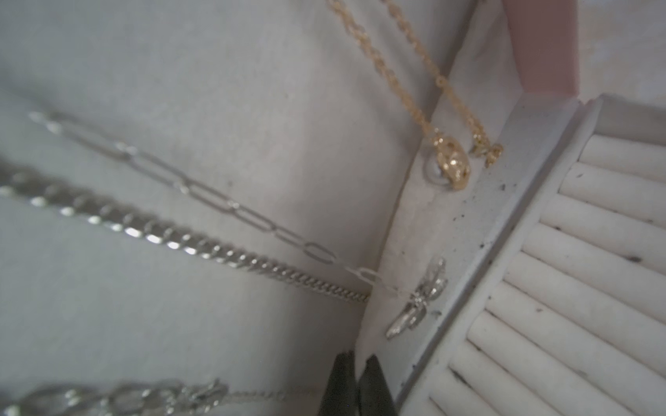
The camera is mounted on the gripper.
- Estimate depth: the point at <120, 318>. Roughly is fine.
- 0.06 m.
- what is distance between the point at <526, 413> and the point at <293, 59>
Roughly is fine.
- 0.16 m.
- Is it the point at <210, 275> or the point at <526, 413> that's farther from the camera?
- The point at <526, 413>.
